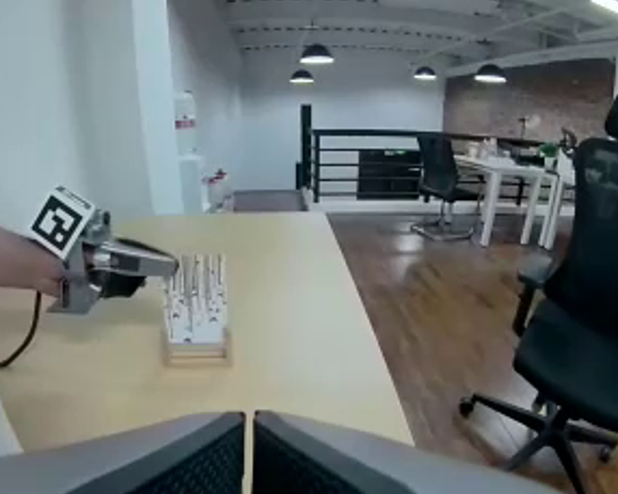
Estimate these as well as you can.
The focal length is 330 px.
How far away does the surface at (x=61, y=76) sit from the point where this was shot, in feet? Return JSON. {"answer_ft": 3.2}
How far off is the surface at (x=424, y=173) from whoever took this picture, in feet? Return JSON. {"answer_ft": 10.3}
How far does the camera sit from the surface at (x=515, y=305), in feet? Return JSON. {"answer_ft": 6.5}
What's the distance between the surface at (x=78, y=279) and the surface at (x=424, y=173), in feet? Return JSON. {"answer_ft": 10.6}
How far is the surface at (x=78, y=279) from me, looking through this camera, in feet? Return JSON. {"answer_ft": 1.1}
